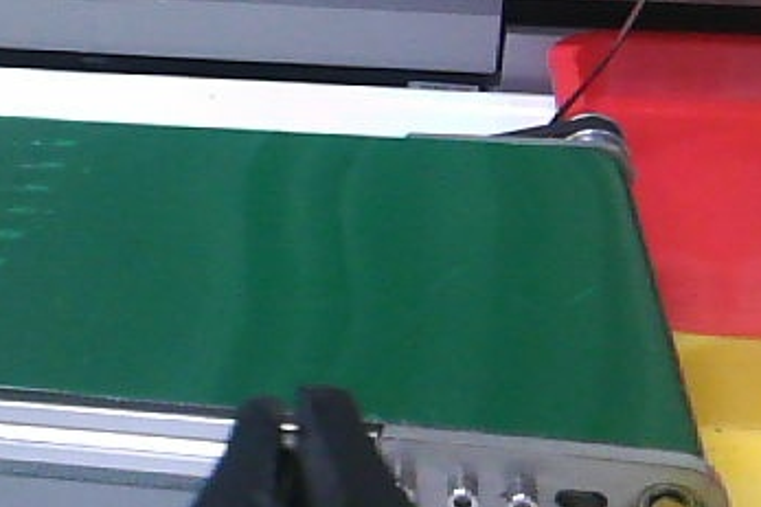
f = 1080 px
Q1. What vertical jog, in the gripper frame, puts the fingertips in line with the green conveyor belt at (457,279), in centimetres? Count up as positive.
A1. -6.5

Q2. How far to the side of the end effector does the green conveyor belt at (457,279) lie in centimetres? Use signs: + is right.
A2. +4.5

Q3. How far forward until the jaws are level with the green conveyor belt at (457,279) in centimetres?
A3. 18.5

